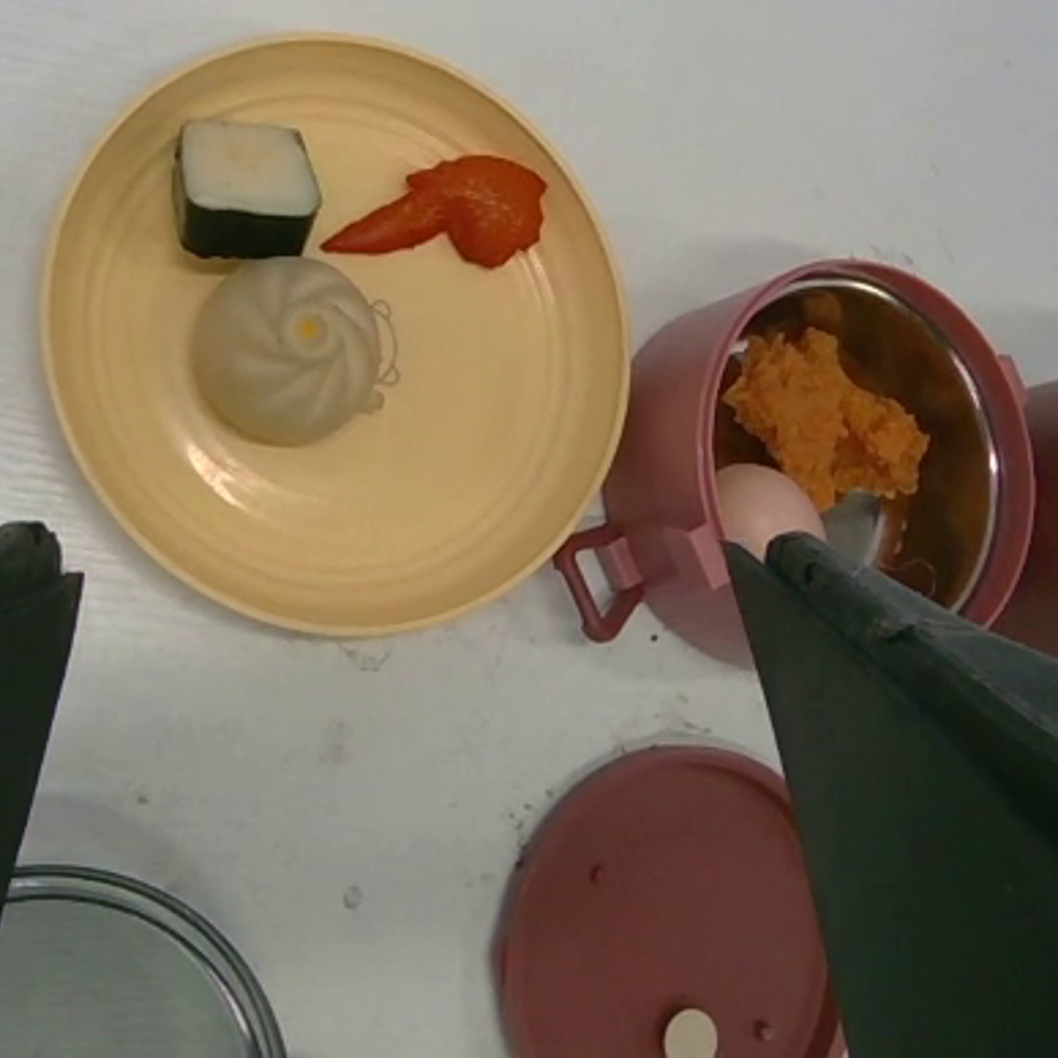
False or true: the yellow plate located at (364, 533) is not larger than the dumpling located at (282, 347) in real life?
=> false
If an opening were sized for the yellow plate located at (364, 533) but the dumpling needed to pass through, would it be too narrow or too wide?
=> too wide
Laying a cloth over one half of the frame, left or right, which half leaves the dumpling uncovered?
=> right
